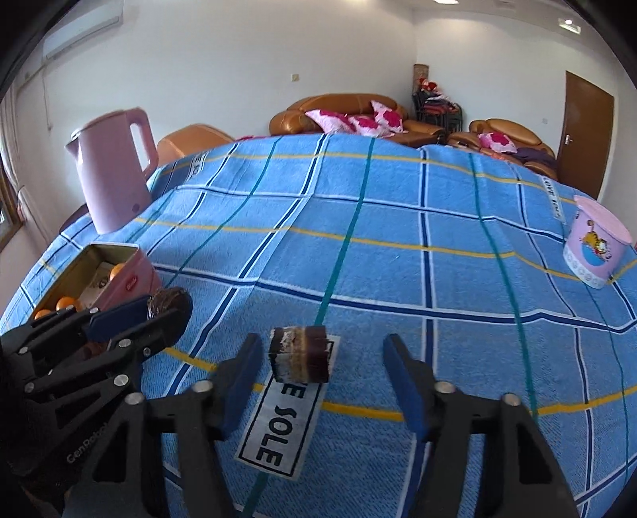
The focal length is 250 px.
The horizontal direction the cloth @ (397, 248) must move in the image to reach the cut brown fruit @ (300, 353) is left.
Pushing the cloth @ (397, 248) to the cut brown fruit @ (300, 353) moves it, in depth from the camera, closer
Toward the cloth @ (397, 248), the cut brown fruit @ (300, 353) must move in the image in this vertical direction: up.
